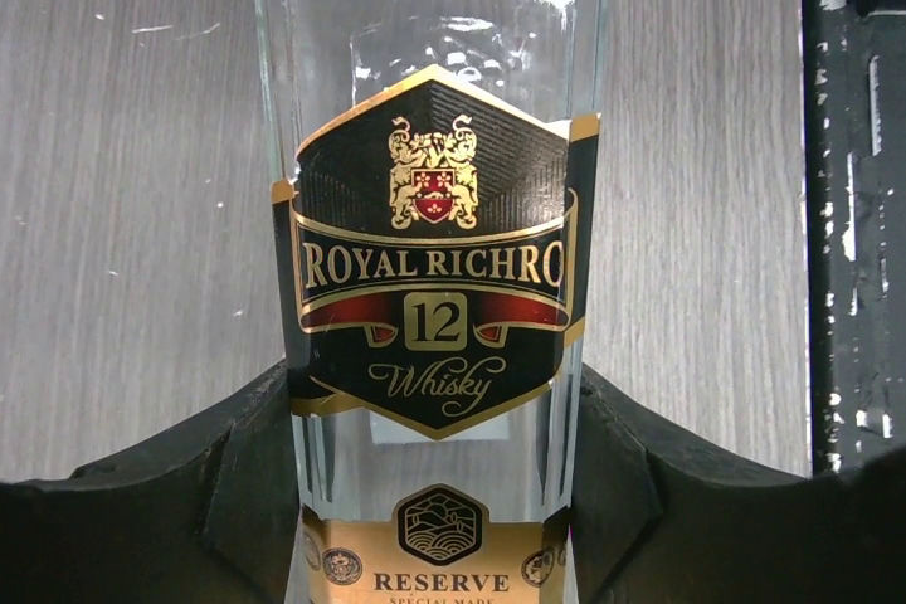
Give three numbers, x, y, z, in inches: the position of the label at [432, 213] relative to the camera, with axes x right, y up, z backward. (-0.1, 0.7, -4.0)
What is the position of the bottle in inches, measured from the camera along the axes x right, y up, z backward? (-0.1, 1.5, -3.9)
